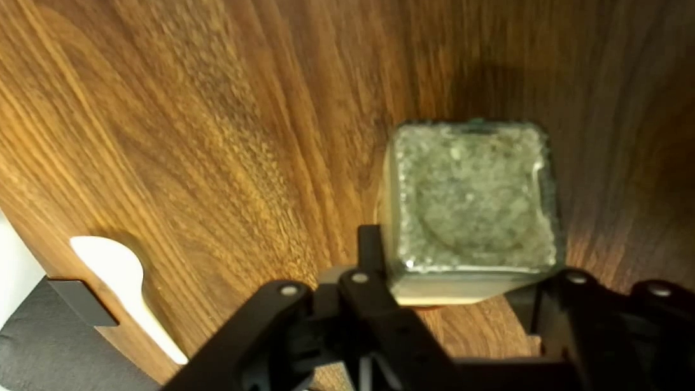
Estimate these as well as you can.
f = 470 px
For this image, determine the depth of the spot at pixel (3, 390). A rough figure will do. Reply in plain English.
51 inches or so.
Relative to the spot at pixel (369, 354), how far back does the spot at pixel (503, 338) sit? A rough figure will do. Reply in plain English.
It's 7 inches farther away.
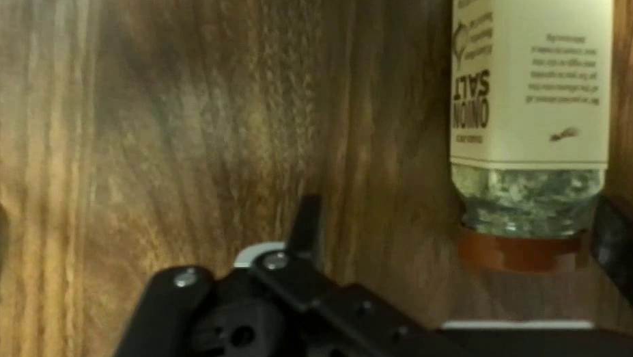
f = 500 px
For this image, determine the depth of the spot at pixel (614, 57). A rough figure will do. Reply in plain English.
8 inches or so.
